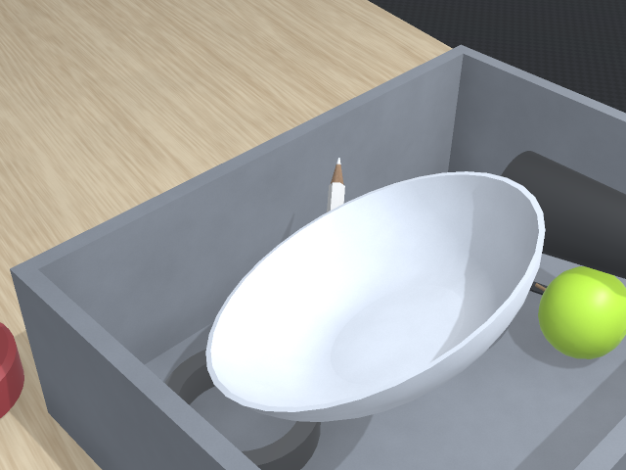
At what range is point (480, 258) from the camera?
478mm

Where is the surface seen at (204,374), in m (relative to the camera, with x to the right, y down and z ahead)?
(-0.069, 0.089, 0.556)

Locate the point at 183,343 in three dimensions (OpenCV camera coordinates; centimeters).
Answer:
(-8.9, 7.4, 59.9)

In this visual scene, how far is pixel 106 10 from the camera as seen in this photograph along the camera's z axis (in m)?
1.028

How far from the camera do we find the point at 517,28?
298.8 centimetres

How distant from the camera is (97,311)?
52.8cm

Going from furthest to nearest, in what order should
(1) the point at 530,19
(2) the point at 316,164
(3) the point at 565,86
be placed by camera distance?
1. (1) the point at 530,19
2. (3) the point at 565,86
3. (2) the point at 316,164

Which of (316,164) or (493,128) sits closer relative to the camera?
(316,164)

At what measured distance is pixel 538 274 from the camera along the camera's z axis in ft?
2.165

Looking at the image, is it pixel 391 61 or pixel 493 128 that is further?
pixel 391 61

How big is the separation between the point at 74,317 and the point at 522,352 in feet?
1.003

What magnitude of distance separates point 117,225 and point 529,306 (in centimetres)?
30.2

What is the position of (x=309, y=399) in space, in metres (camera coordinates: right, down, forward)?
(-0.002, 0.084, 0.446)

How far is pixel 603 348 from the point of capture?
562 millimetres

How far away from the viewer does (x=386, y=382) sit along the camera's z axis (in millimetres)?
436

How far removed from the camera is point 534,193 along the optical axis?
0.571m

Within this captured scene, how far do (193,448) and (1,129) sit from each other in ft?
1.716

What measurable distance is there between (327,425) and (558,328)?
0.531 ft

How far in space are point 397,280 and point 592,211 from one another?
14.0cm

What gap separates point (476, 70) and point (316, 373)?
323mm

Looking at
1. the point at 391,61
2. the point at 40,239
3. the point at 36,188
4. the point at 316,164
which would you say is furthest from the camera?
the point at 391,61

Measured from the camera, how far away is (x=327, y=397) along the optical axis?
44.7 cm
